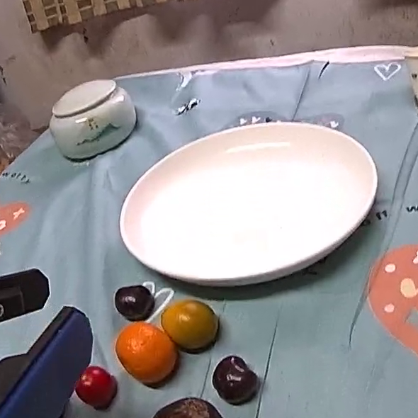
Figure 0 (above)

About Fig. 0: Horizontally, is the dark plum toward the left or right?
left
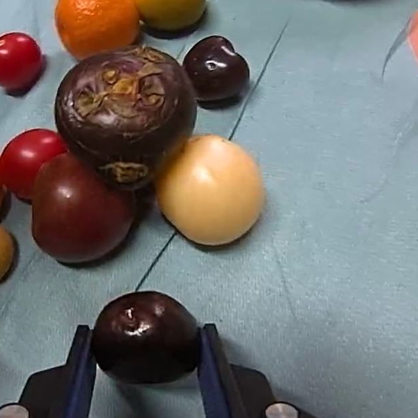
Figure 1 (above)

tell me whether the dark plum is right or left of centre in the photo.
left
